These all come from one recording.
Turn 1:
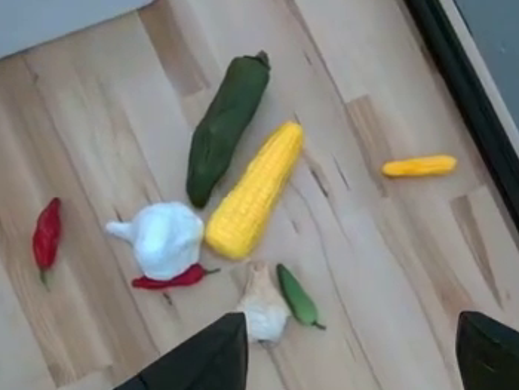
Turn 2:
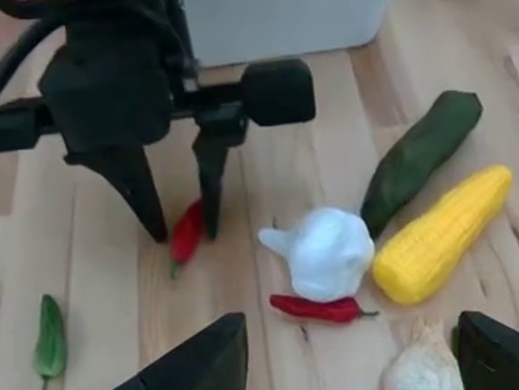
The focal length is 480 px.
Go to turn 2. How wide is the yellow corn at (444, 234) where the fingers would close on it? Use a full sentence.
The real-world width of the yellow corn at (444, 234) is close to 3.5 centimetres.
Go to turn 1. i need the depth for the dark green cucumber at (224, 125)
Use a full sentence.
The dark green cucumber at (224, 125) sits 37.4 centimetres from the camera.
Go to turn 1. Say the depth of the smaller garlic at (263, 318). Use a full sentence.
The camera sees the smaller garlic at (263, 318) at a depth of 35.5 centimetres.
